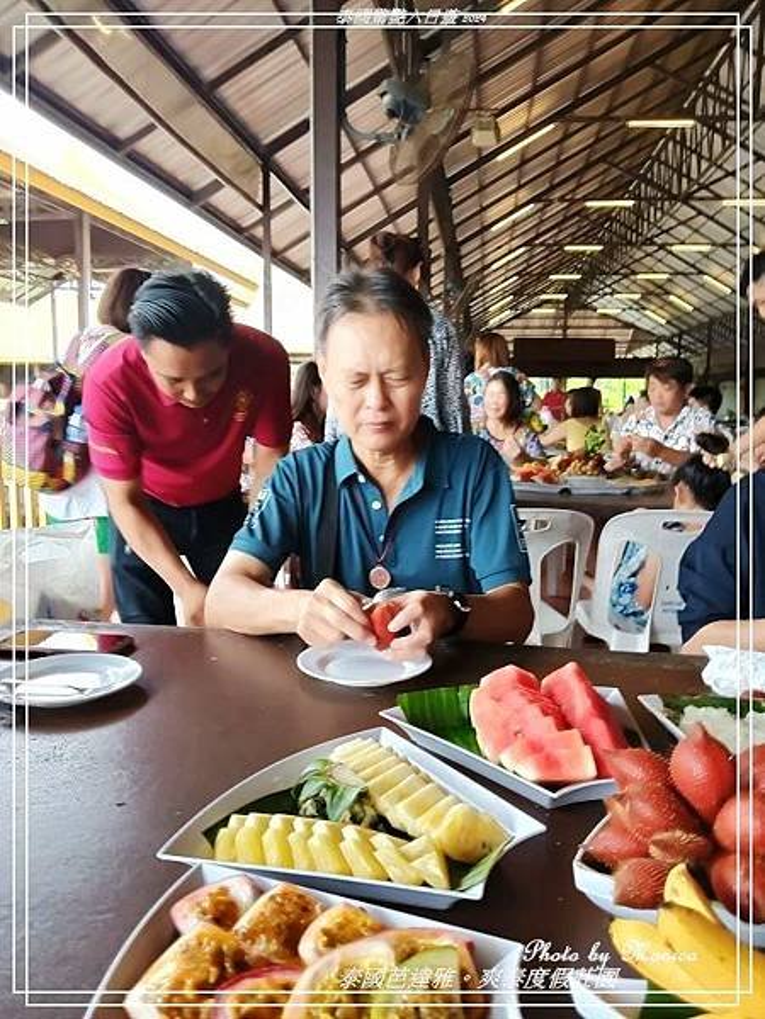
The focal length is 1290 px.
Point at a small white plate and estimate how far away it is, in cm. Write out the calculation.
Pixel: (357, 664)
Edge pixels: (298, 659), (427, 669)
Size in the image = sqrt((427 - 298)^2 + (669 - 659)^2) = 129 px
Real size ≈ 15.7 cm
Depth = focal length * real size / size in the image = 1290 * 15.7 / 129 = 157.0 cm
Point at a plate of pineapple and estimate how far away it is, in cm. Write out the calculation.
Pixel: (359, 822)
Edge pixels: (192, 819), (543, 829)
Size in the image = sqrt((543 - 192)^2 + (829 - 819)^2) = 351 px
Real size ≈ 30.2 cm
Depth = focal length * real size / size in the image = 1290 * 30.2 / 351 = 111.0 cm
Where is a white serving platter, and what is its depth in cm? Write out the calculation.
Pixel: (211, 873)
Edge pixels: (126, 941), (521, 951)
Size in the image = sqrt((521 - 126)^2 + (951 - 941)^2) = 395 px
Real size ≈ 29.4 cm
Depth = focal length * real size / size in the image = 1290 * 29.4 / 395 = 96.0 cm
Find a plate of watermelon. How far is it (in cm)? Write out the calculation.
Pixel: (524, 731)
Edge pixels: (381, 714), (640, 744)
Size in the image = sqrt((640 - 381)^2 + (744 - 714)^2) = 261 px
Real size ≈ 26.2 cm
Depth = focal length * real size / size in the image = 1290 * 26.2 / 261 = 129.5 cm
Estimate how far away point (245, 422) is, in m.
1.77
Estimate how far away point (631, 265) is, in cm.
166.2
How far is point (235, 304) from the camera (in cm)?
161.5
